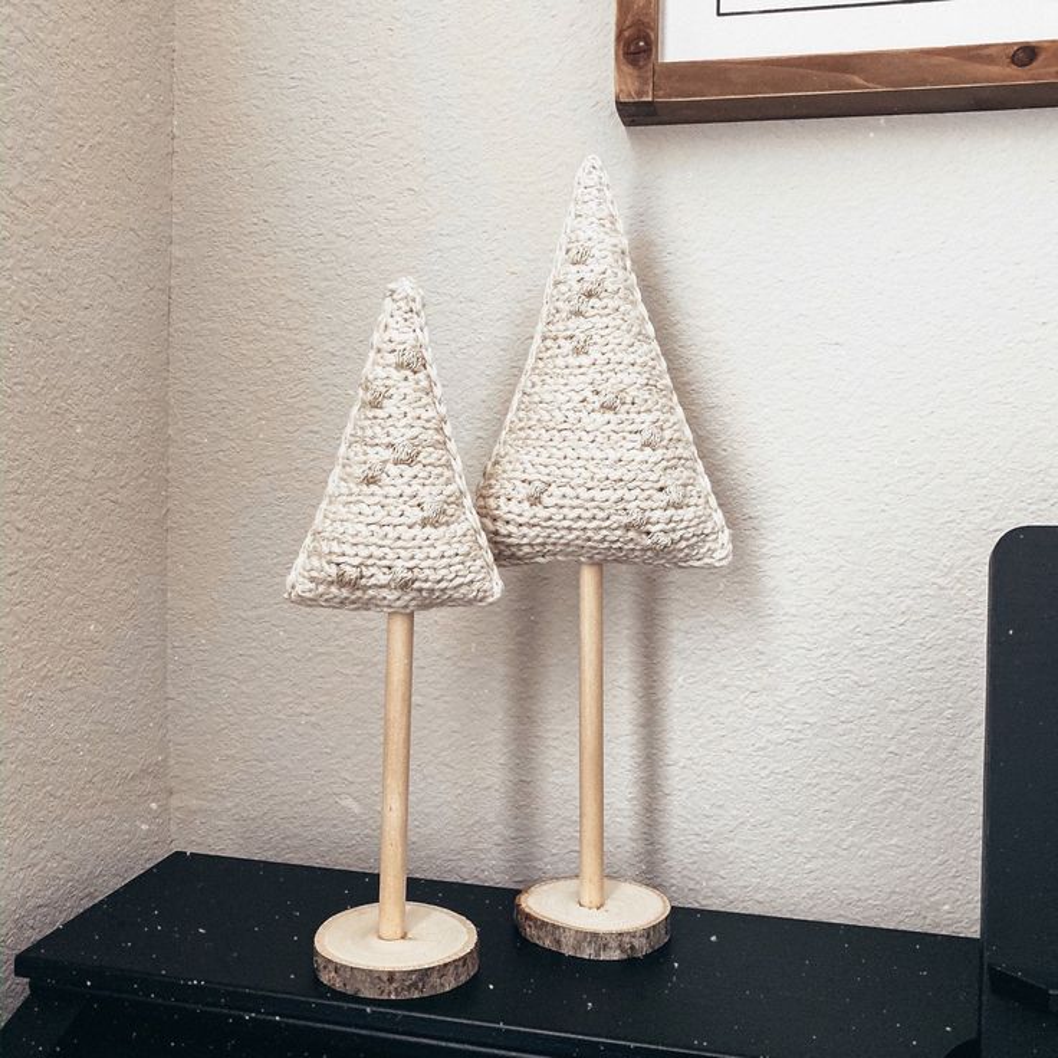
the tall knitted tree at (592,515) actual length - 15.7 inches
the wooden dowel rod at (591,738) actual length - 7.0 inches
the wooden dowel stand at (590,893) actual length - 8.0 inches
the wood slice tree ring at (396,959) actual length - 3.1 inches
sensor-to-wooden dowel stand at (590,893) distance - 35.2 inches
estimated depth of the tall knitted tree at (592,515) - 33.2 inches
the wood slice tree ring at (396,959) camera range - 32.6 inches
